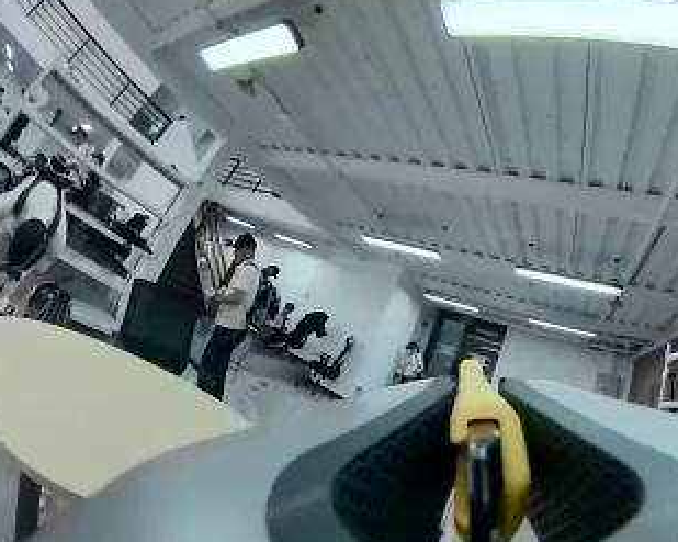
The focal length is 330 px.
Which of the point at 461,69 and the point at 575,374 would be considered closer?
the point at 461,69

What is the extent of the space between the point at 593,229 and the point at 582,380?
414.7cm

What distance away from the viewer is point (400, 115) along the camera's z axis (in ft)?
8.177

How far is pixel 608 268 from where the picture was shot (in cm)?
296.2

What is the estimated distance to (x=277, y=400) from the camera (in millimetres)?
4841

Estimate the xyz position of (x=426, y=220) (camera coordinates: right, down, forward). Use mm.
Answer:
(1106, -648, 4195)

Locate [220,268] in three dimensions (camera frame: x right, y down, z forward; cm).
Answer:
(-258.6, -1.3, 768.6)

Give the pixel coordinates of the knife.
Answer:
(490, 448)

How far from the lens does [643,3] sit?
54.5 cm

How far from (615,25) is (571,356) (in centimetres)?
624.4

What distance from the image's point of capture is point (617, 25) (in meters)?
0.674

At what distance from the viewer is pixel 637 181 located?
64.55 inches

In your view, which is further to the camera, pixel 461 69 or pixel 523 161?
pixel 523 161

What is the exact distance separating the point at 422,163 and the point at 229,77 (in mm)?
2214

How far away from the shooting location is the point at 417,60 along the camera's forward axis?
6.041 feet

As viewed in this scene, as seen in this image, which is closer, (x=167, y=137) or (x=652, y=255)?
(x=652, y=255)

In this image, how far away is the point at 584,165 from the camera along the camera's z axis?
1823 millimetres

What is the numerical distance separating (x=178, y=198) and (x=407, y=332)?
4545mm
